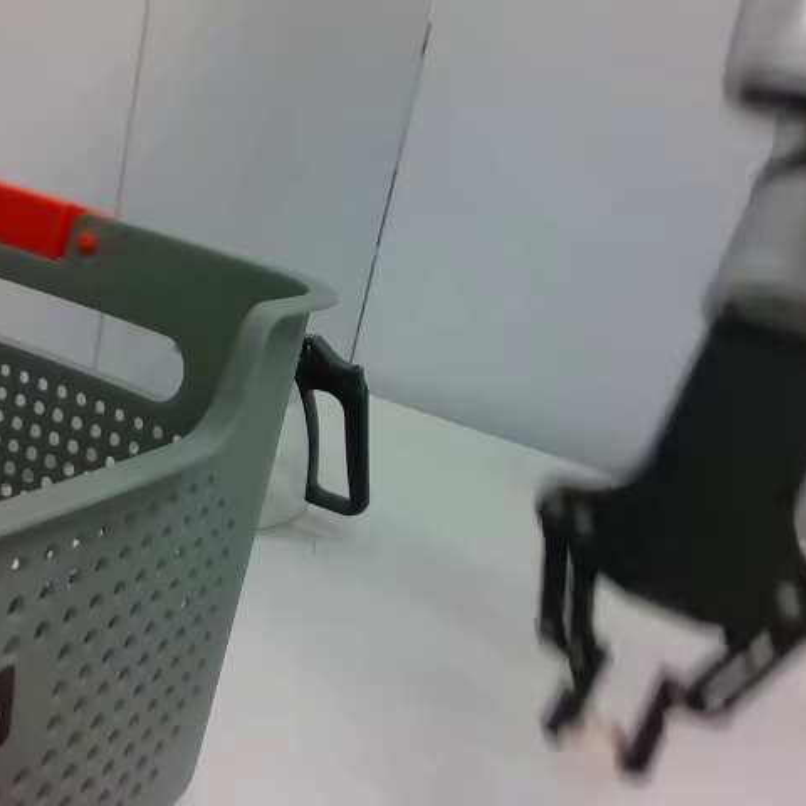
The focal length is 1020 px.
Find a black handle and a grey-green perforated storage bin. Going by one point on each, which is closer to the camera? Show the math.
Black handle: at (319, 370), depth ≈ 59.1 cm
Grey-green perforated storage bin: at (22, 647), depth ≈ 23.8 cm
Depths: 23.8 < 59.1
Closer: grey-green perforated storage bin
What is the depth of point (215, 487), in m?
0.301
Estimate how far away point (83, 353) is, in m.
0.637
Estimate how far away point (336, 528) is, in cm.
63.8
